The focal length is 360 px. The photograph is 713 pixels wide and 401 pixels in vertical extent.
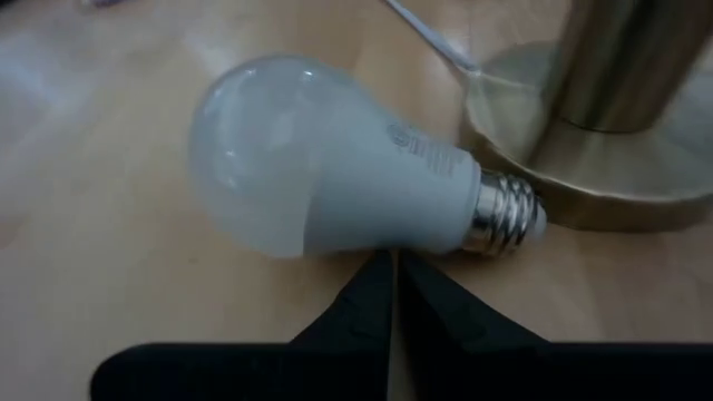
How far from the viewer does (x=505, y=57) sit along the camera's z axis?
0.158m

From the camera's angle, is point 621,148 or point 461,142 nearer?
point 621,148

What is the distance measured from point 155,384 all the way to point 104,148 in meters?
0.184

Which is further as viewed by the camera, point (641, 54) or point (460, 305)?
point (641, 54)

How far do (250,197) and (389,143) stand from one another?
0.124ft

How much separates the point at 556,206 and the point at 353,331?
91mm

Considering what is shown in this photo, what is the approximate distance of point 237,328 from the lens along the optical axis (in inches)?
4.37

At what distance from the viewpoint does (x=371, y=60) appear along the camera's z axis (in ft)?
0.681

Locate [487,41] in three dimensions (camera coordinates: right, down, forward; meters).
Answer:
(0.075, -0.094, 0.209)

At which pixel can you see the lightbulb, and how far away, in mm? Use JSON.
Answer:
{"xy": [333, 167], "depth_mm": 87}

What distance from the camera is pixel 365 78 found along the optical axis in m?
0.196

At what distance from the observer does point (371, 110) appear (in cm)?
9.8

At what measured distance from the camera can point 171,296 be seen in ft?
0.395

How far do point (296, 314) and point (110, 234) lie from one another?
0.284 ft

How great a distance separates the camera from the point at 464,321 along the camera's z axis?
0.210 ft

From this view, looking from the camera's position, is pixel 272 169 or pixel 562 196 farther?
pixel 562 196

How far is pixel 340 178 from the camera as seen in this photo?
0.087 metres

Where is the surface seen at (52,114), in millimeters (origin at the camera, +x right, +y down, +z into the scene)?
(-176, -51, 204)
